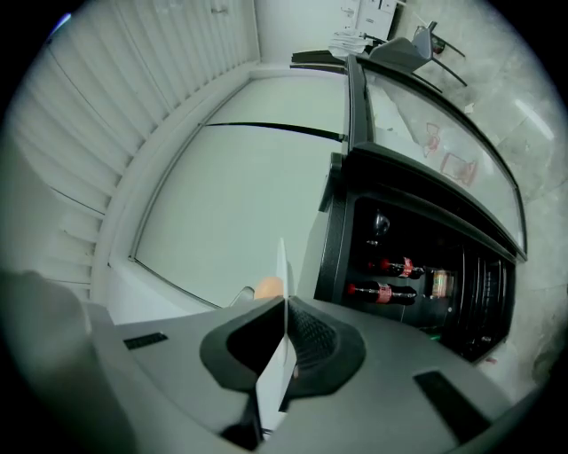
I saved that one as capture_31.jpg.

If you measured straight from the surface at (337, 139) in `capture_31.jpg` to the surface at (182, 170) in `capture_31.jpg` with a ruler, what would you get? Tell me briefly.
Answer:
They're about 65.3 inches apart.
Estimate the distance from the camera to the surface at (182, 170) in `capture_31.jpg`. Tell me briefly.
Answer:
Around 43.9 inches.
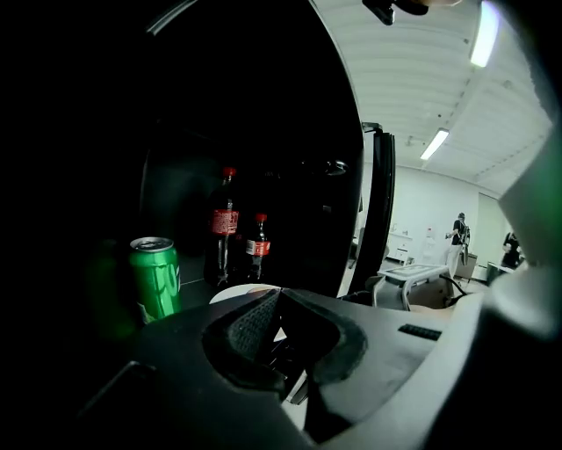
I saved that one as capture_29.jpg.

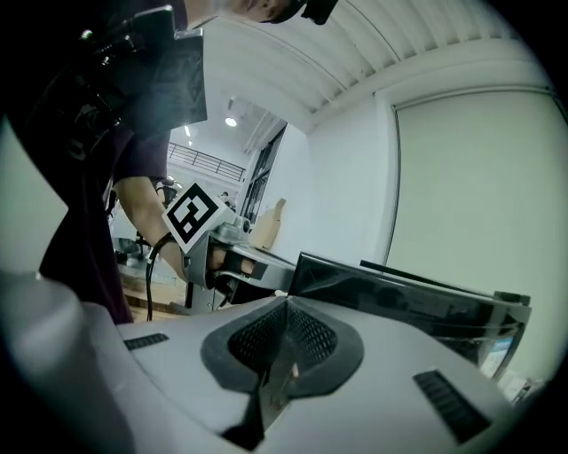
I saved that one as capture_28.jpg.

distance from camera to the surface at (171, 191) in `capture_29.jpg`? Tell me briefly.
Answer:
Roughly 9.4 inches from the viewpoint.
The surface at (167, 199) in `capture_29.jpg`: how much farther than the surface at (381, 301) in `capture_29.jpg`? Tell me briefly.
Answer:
About 5.2 inches further away.
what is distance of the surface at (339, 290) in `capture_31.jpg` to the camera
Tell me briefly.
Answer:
The camera is 6.1 inches from the surface at (339, 290) in `capture_31.jpg`.
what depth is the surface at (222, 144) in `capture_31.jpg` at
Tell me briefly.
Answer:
About 47.0 inches.
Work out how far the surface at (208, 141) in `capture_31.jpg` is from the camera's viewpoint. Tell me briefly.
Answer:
That's 48.2 inches.
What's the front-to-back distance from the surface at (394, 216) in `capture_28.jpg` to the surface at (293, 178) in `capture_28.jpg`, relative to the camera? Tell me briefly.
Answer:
I'd say 44.4 inches.
